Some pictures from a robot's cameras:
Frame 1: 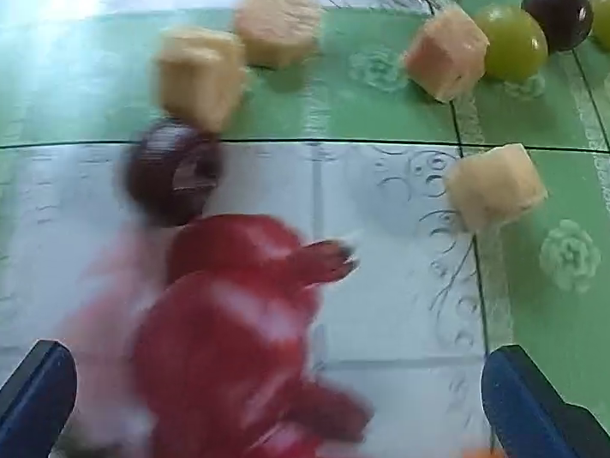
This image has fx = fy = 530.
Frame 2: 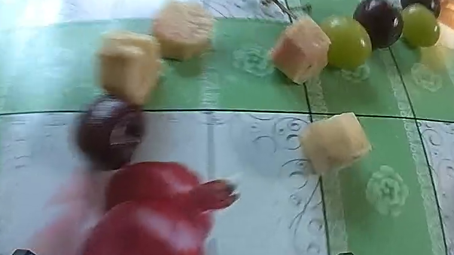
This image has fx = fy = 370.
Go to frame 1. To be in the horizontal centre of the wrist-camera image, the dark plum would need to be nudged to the right.
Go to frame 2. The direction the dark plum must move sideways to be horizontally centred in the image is right.
